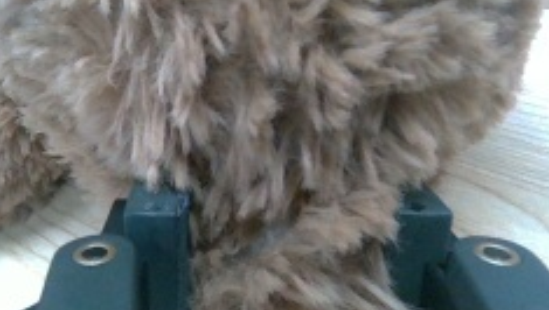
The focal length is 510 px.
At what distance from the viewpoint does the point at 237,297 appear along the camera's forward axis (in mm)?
75

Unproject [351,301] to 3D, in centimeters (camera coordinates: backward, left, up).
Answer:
(-7.6, -1.1, -2.1)

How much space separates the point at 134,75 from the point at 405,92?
38 mm

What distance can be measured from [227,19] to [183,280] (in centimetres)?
3.7

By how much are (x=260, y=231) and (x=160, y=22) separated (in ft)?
0.11

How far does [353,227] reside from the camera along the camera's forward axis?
0.237ft

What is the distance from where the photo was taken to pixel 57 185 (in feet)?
0.54

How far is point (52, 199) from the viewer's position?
16.4 cm

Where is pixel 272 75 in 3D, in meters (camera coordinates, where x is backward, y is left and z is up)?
(-0.067, 0.000, 0.010)

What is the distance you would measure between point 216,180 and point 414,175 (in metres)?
0.03

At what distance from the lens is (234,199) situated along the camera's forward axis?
7.5cm

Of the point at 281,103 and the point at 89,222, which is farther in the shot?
the point at 89,222

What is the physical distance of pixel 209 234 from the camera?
7.7 centimetres

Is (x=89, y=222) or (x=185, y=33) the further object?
(x=89, y=222)

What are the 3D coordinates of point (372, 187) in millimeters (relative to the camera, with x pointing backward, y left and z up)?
(-74, -14, -5)

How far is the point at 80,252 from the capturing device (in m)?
0.07

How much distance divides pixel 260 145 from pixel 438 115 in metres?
0.03

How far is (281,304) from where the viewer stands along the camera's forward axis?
2.98 inches

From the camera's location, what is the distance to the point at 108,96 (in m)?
0.07

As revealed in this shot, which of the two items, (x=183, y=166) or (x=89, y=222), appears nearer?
(x=183, y=166)

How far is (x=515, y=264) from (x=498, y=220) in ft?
0.21
